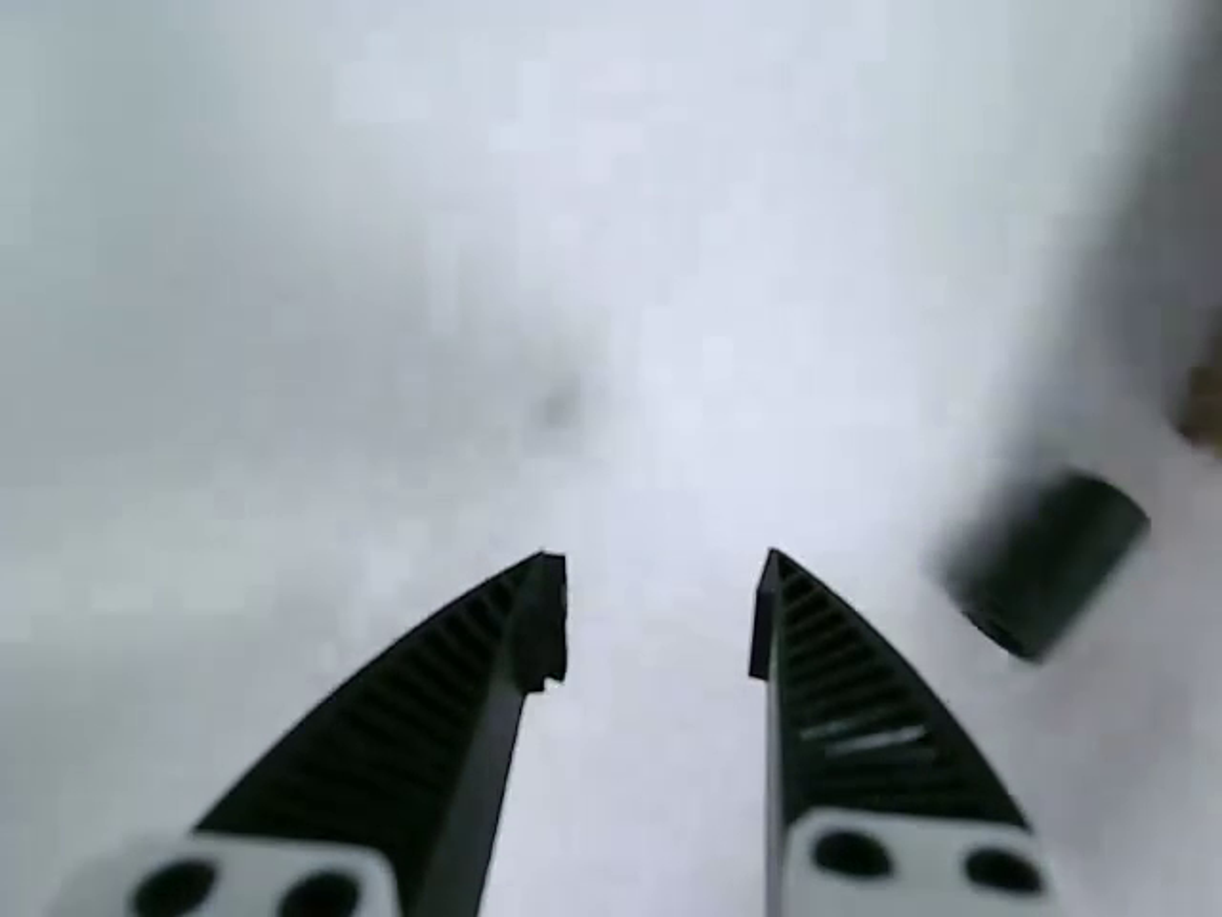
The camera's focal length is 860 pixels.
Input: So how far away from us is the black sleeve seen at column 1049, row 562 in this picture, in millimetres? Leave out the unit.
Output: 175
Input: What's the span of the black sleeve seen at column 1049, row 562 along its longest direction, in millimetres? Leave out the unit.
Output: 39
